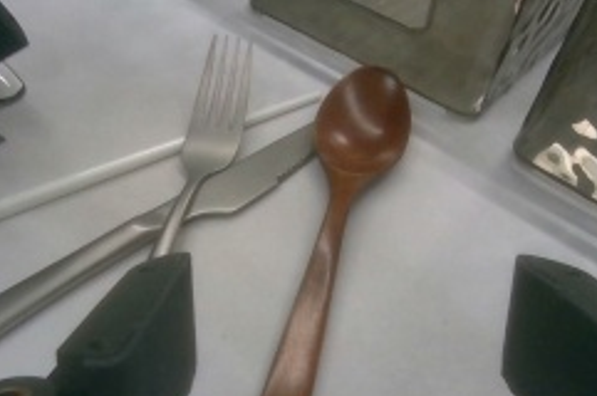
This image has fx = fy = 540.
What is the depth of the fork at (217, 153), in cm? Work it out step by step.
Actual size ≈ 2.3 cm
Endpoints: (185, 144), (235, 158)
Size in pixels = √((235 - 185)² + (158 - 144)²) = 52 px
Depth = focal length · actual size / size in pixels = 540 · 2.3 / 52 = 23.9 cm
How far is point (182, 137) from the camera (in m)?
0.24
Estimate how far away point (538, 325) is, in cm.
8.9
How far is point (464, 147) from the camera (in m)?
0.25
